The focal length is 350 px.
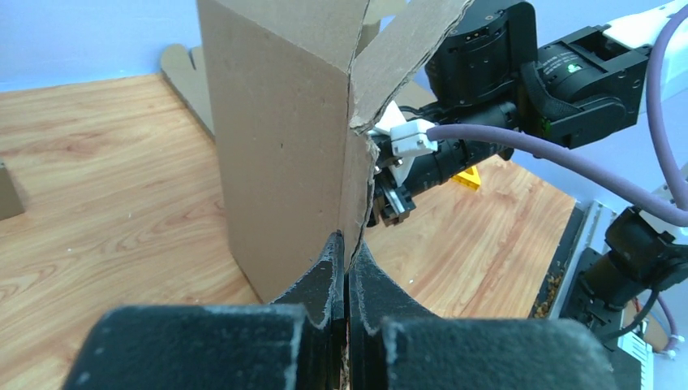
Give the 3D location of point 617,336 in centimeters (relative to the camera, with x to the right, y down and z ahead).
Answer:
(34.7, 18.0, 45.1)

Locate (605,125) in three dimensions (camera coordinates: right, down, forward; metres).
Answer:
(0.180, -0.051, 0.244)

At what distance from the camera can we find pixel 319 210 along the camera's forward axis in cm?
16.3

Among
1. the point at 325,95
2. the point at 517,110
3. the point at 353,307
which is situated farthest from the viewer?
the point at 517,110

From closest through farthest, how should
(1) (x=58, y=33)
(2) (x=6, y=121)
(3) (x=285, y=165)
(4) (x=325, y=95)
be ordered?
(4) (x=325, y=95), (3) (x=285, y=165), (2) (x=6, y=121), (1) (x=58, y=33)

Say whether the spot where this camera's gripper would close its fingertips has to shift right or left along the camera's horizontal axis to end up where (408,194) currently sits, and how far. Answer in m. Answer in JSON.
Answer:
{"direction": "right", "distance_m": 0.042}

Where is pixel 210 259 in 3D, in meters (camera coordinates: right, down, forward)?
(-0.150, 0.065, 0.374)

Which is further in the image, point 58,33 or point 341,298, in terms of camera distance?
point 58,33

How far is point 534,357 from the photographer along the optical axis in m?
0.031

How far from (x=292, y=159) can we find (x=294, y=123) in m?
0.021

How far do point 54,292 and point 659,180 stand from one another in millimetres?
940

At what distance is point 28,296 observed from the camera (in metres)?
0.297

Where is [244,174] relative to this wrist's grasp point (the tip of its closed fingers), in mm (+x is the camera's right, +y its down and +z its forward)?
(-70, -34, 87)

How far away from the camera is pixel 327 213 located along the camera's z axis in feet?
0.517

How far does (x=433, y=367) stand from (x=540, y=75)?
283mm

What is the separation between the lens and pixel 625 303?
1.587ft

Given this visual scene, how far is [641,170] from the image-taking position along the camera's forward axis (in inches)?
26.80

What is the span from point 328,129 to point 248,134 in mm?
89

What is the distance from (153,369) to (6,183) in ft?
1.392

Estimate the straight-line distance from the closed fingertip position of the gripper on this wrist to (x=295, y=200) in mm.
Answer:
45

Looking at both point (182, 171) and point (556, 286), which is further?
point (556, 286)

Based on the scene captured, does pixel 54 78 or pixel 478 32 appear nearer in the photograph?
pixel 478 32

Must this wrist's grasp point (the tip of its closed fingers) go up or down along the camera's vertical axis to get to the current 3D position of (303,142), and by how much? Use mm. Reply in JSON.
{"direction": "up", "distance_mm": 42}

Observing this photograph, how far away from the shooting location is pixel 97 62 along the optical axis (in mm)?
551

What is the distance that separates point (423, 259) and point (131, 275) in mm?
337

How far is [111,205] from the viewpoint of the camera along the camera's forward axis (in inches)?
15.29

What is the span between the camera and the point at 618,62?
0.237m
